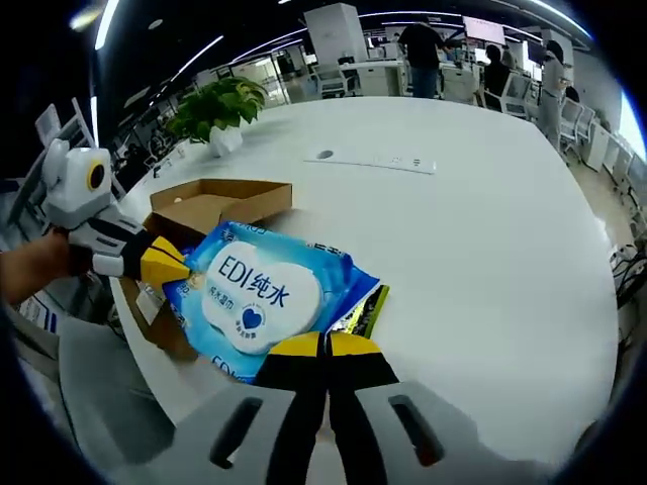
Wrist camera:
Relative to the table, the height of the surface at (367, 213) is 0 cm.
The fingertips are 9 cm off the table.
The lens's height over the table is 23 cm.
